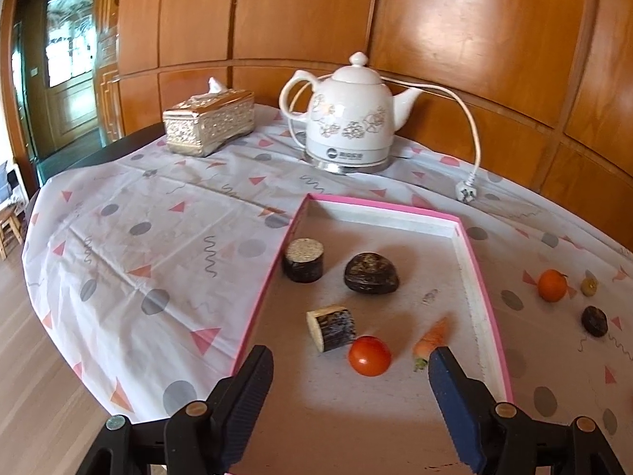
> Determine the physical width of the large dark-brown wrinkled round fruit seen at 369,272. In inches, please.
1.8in
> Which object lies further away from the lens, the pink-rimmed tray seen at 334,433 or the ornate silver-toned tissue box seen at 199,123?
the ornate silver-toned tissue box
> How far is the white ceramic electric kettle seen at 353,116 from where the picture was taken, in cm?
39.6cm
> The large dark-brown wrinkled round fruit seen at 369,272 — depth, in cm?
25.4cm
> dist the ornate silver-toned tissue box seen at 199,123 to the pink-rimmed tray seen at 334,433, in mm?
520mm
